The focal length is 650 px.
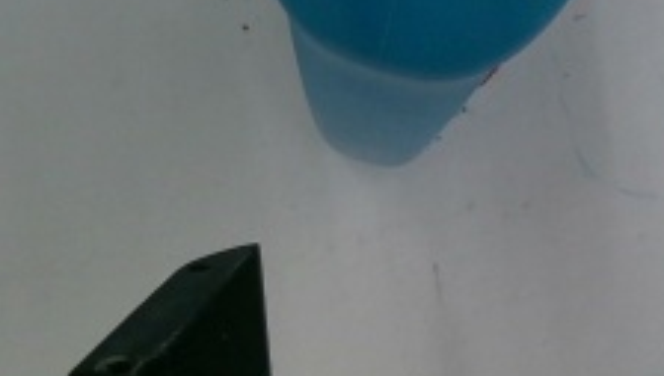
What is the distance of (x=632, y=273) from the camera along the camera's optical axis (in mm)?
242

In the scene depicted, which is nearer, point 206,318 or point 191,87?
point 206,318

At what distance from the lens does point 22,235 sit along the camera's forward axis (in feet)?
0.812

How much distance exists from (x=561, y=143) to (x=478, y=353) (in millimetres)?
89

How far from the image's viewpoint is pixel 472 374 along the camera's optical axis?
24.2cm

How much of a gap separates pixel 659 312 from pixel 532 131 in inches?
3.57

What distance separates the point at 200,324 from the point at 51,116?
190 mm

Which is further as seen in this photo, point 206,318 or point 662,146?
point 662,146

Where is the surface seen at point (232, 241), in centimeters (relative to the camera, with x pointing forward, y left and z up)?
(24.6, 3.6, -2.0)

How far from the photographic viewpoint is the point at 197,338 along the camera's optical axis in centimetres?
8.1

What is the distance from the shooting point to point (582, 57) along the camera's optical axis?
246mm

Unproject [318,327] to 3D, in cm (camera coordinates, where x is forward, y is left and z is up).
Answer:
(24.4, 0.4, -5.3)

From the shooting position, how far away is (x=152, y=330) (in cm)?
7.8

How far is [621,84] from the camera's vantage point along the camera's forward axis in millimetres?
245

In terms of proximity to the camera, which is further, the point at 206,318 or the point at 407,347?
the point at 407,347

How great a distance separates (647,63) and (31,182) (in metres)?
0.236

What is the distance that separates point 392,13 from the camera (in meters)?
0.086

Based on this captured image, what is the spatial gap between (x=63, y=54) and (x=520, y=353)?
0.659 ft

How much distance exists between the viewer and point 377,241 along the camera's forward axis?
0.245m

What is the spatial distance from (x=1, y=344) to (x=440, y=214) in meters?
0.166

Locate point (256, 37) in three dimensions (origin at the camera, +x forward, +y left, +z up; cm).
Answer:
(24.8, 2.6, 5.5)
